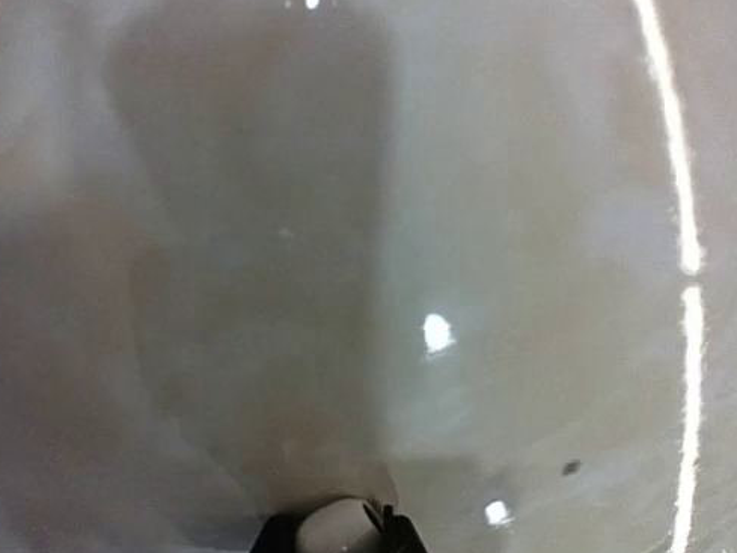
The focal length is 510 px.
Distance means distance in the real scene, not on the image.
Q: Tell me the distance between point (691, 451) and point (35, 504). Round it.
A: approx 0.15 meters
Q: At what distance from the camera does point (33, 499) appear? Round it.
A: Close to 0.08 meters.
Q: what's the real distance point (523, 116) to point (357, 357)
Round it.
A: Estimated: 0.04 meters.
Q: please estimate depth for point (523, 116)
Round it.
A: Looks like 0.07 meters.
Q: What distance separates point (691, 451) from the camera? Round it.
A: Roughly 0.11 meters.
Q: what depth is point (582, 274) at
Round it.
A: Approximately 0.08 meters.
Q: distance between point (125, 457) and point (582, 274)? Round it.
A: Estimated: 0.09 meters.
Q: How far is point (357, 357) from me, looking through this camera? Round it.
A: Its depth is about 0.08 meters.
